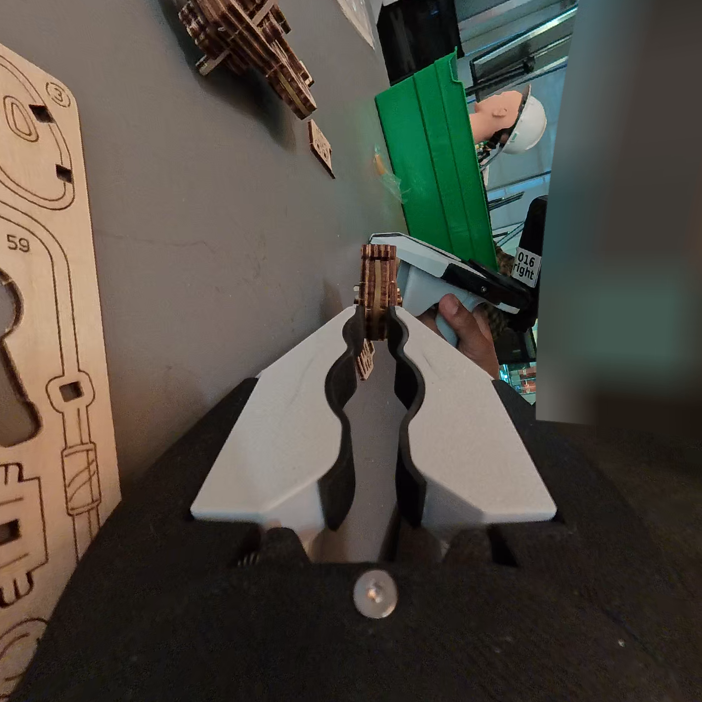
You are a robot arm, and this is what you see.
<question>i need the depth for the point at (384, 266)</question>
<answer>About 6.1 in.</answer>
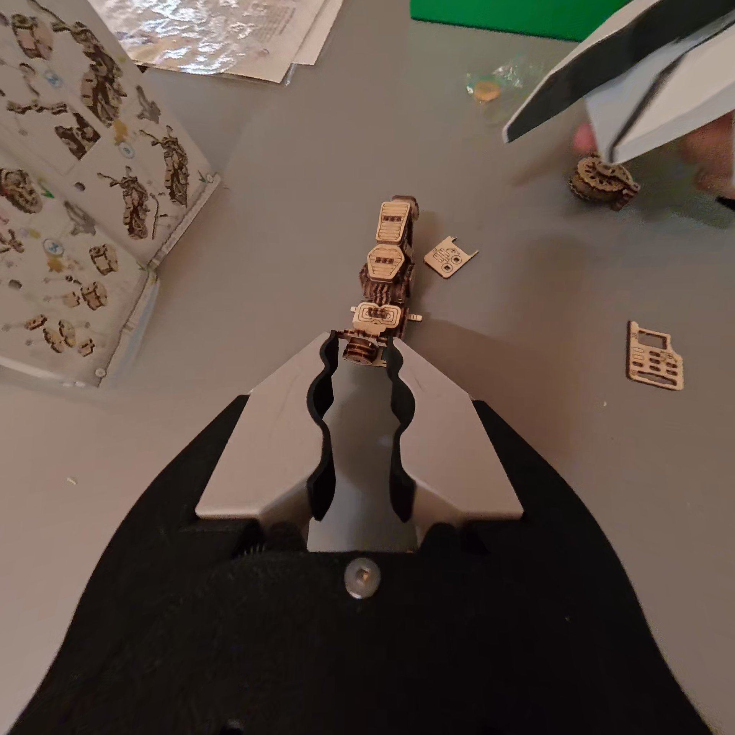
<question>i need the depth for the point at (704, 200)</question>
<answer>About 8.5 in.</answer>
